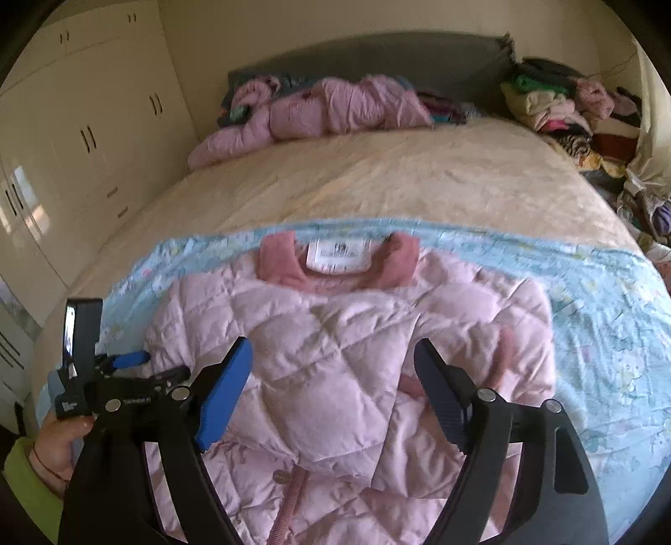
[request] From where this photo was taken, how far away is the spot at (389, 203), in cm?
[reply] 52 centimeters.
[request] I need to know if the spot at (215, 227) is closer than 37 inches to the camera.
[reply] Yes.
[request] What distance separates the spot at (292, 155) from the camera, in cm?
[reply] 96 centimeters.
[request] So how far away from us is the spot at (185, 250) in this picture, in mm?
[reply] 552 millimeters.
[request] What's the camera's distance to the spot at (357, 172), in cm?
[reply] 66 centimeters.
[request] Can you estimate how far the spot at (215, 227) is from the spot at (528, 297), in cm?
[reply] 68 centimeters.
